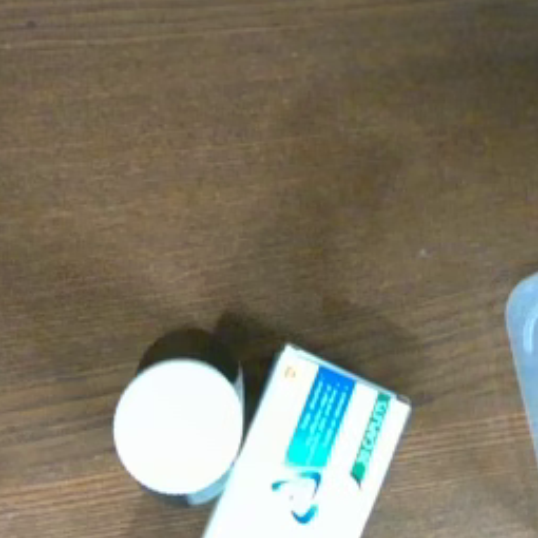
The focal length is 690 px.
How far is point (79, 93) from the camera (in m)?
0.299
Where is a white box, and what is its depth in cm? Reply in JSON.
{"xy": [309, 471], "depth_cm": 23.2}
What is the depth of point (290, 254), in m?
0.284
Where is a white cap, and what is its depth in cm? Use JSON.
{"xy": [178, 412], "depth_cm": 15.8}
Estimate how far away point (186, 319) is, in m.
0.275
